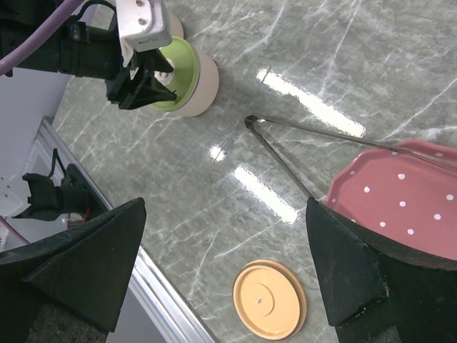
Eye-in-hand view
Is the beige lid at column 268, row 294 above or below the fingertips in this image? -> below
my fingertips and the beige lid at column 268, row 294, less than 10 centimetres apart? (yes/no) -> no
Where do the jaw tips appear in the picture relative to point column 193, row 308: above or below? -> above
